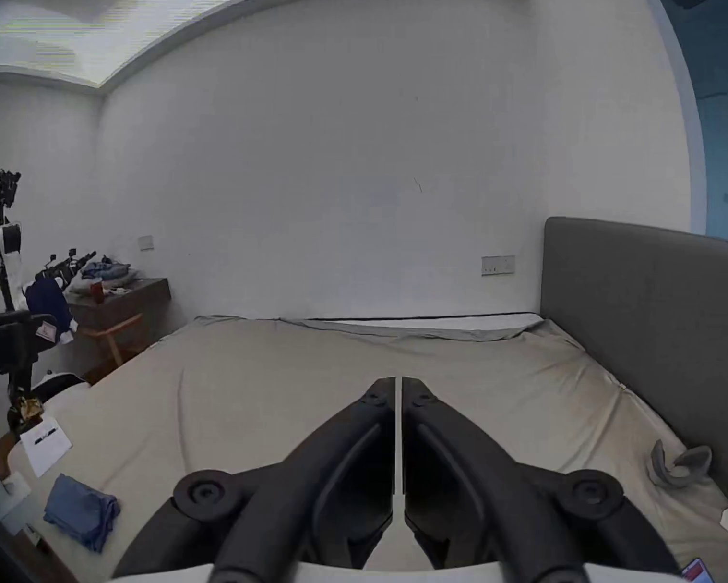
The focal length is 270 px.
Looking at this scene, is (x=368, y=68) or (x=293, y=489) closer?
(x=293, y=489)

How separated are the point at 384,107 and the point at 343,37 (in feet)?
1.635

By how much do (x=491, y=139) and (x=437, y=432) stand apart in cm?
137.9

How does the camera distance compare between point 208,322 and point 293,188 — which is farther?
point 208,322

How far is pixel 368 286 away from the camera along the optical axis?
137.3cm

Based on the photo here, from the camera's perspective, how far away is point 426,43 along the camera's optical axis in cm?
95.2

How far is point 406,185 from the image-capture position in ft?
3.928

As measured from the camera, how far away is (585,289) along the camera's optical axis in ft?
2.703

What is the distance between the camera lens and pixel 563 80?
2.704ft

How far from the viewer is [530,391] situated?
700 mm

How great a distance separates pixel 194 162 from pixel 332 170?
88.0 cm

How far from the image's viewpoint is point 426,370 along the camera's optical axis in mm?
908

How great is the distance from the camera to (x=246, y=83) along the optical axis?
113.3 cm

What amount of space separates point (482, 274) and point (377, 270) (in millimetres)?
529

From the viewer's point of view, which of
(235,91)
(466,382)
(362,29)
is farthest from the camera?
(235,91)

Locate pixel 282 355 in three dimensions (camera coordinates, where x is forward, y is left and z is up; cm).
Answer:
(108.8, 33.9, -26.6)

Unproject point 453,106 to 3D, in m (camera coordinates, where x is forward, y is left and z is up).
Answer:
(1.044, -0.407, 0.872)

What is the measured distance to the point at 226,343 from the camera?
1.207 meters

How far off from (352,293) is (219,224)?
0.857 metres

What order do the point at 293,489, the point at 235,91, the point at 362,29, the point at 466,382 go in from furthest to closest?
the point at 235,91 > the point at 362,29 > the point at 466,382 > the point at 293,489

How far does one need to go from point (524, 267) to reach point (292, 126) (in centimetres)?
138.8

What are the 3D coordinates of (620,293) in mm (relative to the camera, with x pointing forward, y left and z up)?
(609, -812, -27)
